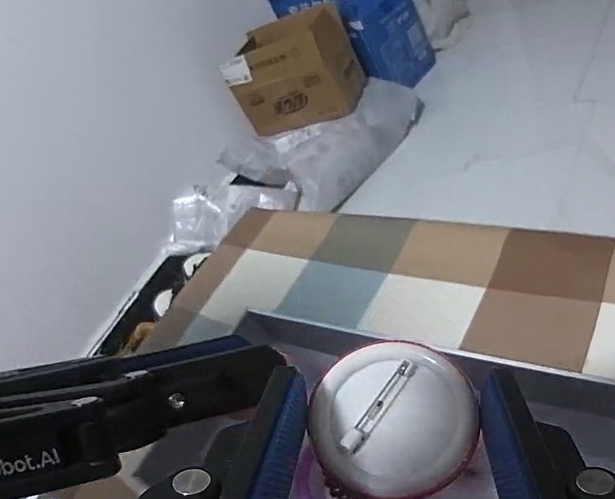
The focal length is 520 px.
**Which is farther away in this picture, the spot at pixel (115, 193) or the spot at pixel (451, 236)?
a: the spot at pixel (451, 236)
b: the spot at pixel (115, 193)**
b

**For the spot at pixel (462, 424) and the spot at pixel (257, 453), whose distance to the camera is larger?
a: the spot at pixel (257, 453)
b: the spot at pixel (462, 424)**
b

**Please tell me the depth of the spot at pixel (584, 51) as seen from the camera.
a: 2460 mm
b: 1664 mm
c: 3636 mm
d: 1126 mm**
d

**Could you figure out which of the spot at pixel (419, 158) and the spot at pixel (7, 8) is farther away?
a: the spot at pixel (7, 8)
b: the spot at pixel (419, 158)**
b

**Estimate the real-world distance between the spot at pixel (7, 8) and the spot at pixel (462, 424).
a: 551 mm
b: 1097 mm**
b

**The spot at pixel (584, 51) and the spot at pixel (451, 236): distance?
a: 1150 mm
b: 661 mm**
a

